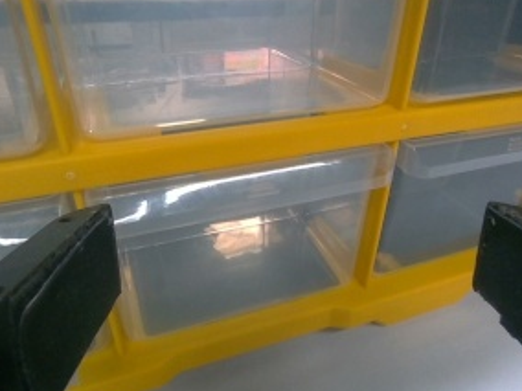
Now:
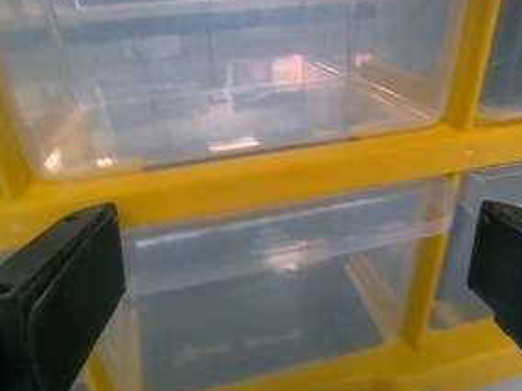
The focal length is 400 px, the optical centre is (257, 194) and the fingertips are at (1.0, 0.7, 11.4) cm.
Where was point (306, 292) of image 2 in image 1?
[274, 245]
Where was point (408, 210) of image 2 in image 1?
[360, 169]
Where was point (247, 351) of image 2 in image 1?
[228, 291]
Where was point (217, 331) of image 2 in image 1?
[204, 274]
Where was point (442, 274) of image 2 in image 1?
[383, 226]
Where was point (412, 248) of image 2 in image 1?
[363, 199]
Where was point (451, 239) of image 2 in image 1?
[391, 193]
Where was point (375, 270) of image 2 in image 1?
[331, 228]
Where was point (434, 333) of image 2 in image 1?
[378, 274]
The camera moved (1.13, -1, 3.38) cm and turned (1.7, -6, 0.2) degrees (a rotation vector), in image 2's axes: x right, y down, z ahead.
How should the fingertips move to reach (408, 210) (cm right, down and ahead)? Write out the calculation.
In image 1: (360, 169)
Lens distortion: small
Corrected for the turn = (360, 169) rotated by (-1.7, 6, -0.2) degrees = (406, 180)
Shift in y = 180 - 210 = -30 px
Pixels from centre = 180 - 194 = -14 px
Depth = (focal length × move down - pixels from centre × move ahead) / shift = (400 × (-1) - (-14) × 3.38) / (-30) = (-400 - (-47.32)) / (-30) = -352.68 / (-30) = 11.8 cm
Right of the camera = (x - centre x) × depth / focal length = (408 - 257) × 11.8 / 400 = 4.5 cm
Down from the camera = (y - centre y) × depth / focal length = (210 - 194) × 11.8 / 400 = 0.5 cm
From the fingertips = (right, down, depth) - fingertips = (4.5, 0.5, 11.8) - (1.0, 0.7, 11.4) = (3.5, -0.2, 0.4) cm
Would the fingertips close on that exact spot? maybe
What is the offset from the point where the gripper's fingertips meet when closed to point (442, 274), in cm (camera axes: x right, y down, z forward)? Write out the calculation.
In image 1: (383, 226)
Lens distortion: small
Corrected for the turn = (383, 226) rotated by (-1.7, 6, -0.2) degrees = (431, 239)
Shift in y = 239 - 274 = -35 px
Pixels from centre = 239 - 194 = 45 px
Depth = (focal length × move down - pixels from centre × move ahead) / shift = (400 × (-1) - 45 × 3.38) / (-35) = (-400 - 152.1) / (-35) = -552.1 / (-35) = 15.8 cm
Right of the camera = (x - centre x) × depth / focal length = (442 - 257) × 15.8 / 400 = 7.3 cm
Down from the camera = (y - centre y) × depth / focal length = (274 - 194) × 15.8 / 400 = 3.2 cm
From the fingertips = (right, down, depth) - fingertips = (7.3, 3.2, 15.8) - (1.0, 0.7, 11.4) = (6.3, 2.5, 4.4) cm
Would the fingertips close on that exact spot? no
